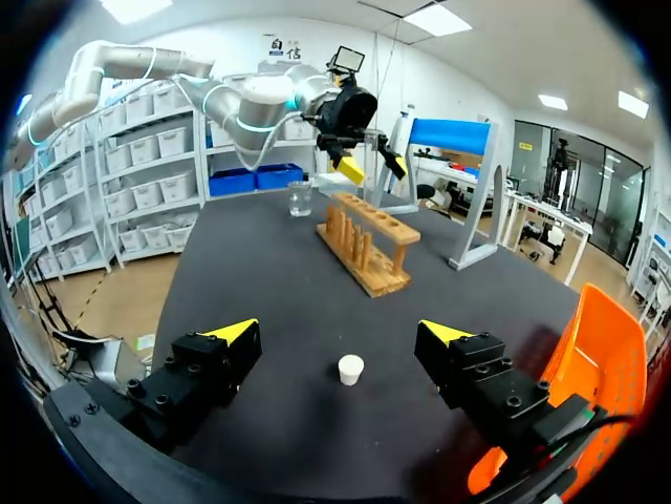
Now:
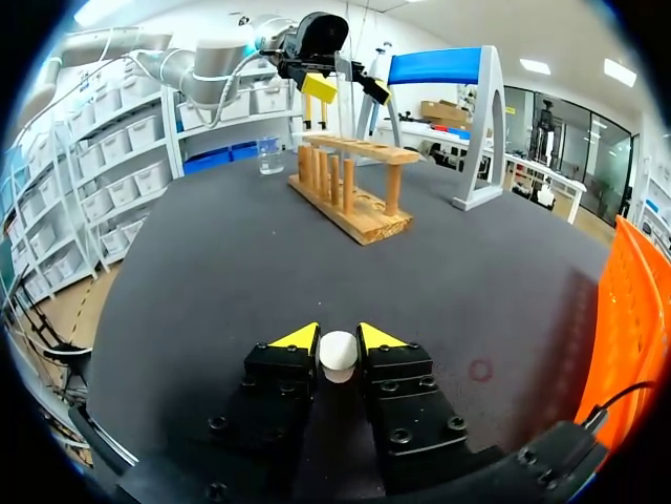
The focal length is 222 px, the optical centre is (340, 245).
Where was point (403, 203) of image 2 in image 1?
[406, 264]
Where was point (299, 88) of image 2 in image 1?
[334, 165]
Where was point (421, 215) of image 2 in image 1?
[420, 275]
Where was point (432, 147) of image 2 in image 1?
[449, 184]
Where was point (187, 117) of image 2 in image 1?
[217, 134]
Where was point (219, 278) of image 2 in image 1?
[265, 312]
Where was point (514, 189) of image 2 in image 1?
[525, 229]
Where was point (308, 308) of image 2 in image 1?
[331, 340]
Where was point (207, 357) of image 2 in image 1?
[260, 367]
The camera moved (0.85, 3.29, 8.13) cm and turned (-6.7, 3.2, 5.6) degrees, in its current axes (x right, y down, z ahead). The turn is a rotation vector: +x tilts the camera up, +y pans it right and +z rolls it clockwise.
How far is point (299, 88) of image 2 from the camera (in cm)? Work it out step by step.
Match in image 1: (334, 165)
Lens distortion: too large to triangulate
Depth ~ 20.2 cm
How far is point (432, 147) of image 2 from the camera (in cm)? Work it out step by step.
Match in image 1: (449, 184)
Lens distortion: too large to triangulate
Depth ~ 300.4 cm
